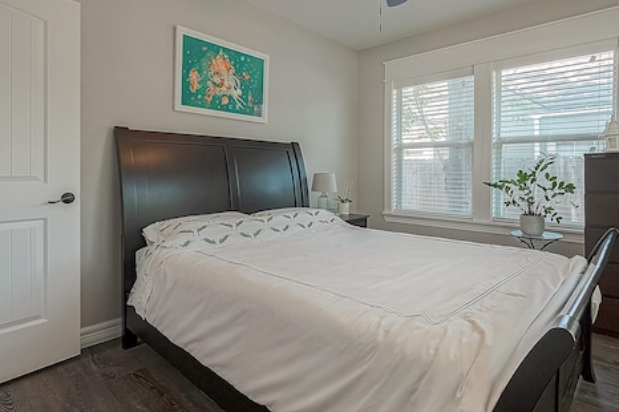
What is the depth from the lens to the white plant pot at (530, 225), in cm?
284.0
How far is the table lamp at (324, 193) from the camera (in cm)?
354.1
